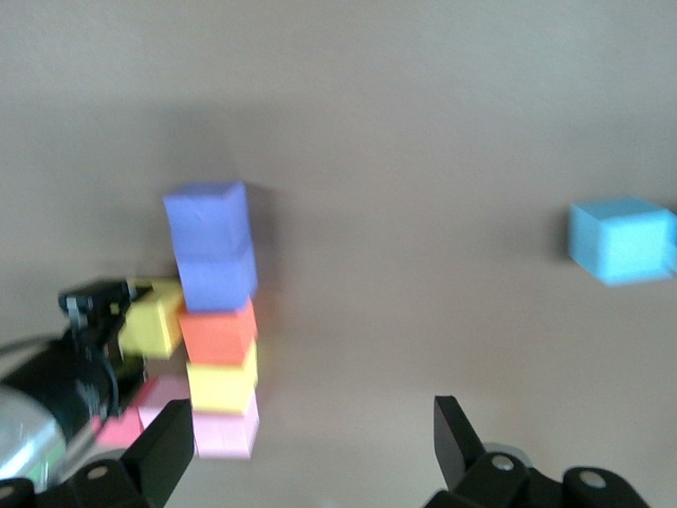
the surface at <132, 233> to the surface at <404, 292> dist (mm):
309
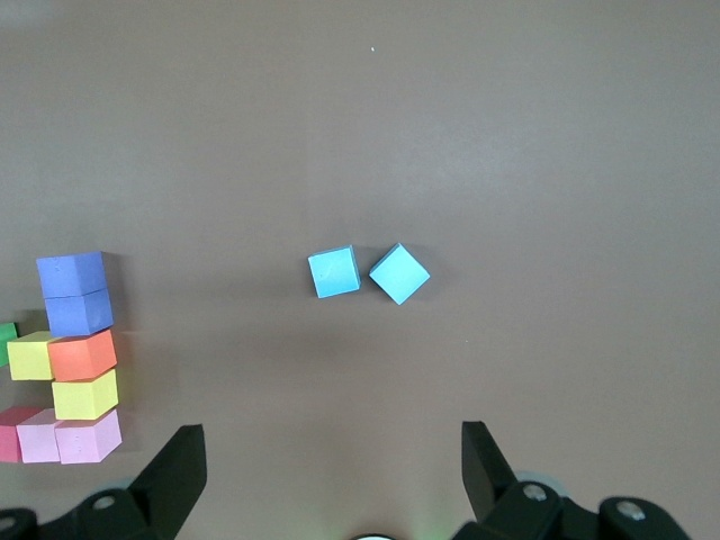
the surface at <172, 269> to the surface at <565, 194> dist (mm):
604
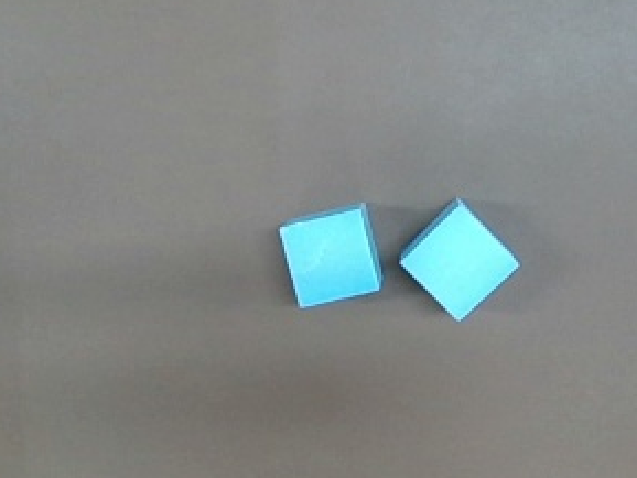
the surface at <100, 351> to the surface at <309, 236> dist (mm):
215
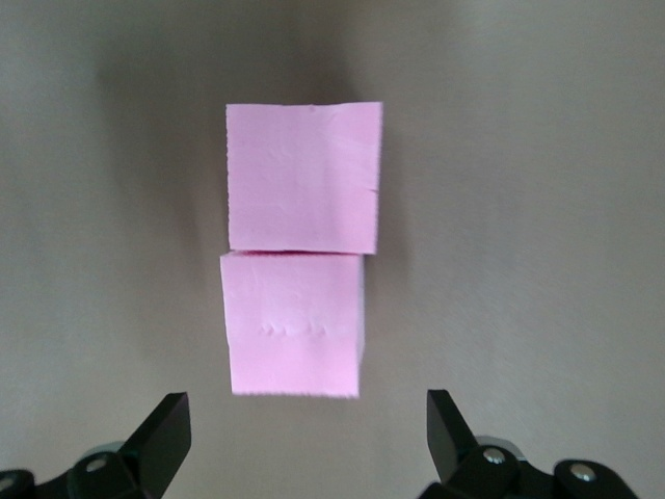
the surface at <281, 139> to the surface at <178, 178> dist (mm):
101
